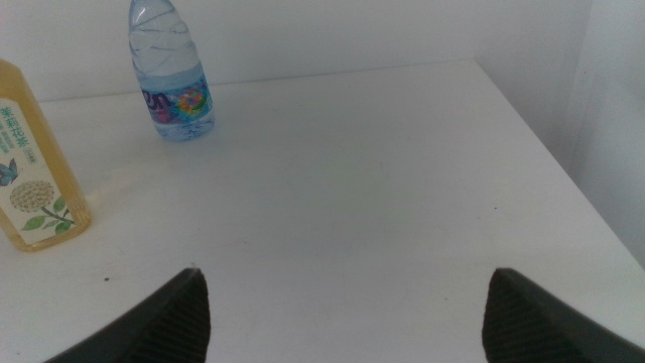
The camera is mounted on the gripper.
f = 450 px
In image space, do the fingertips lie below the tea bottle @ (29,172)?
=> Yes.
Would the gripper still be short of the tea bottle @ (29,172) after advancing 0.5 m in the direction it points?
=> No.
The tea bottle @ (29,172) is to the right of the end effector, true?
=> No.
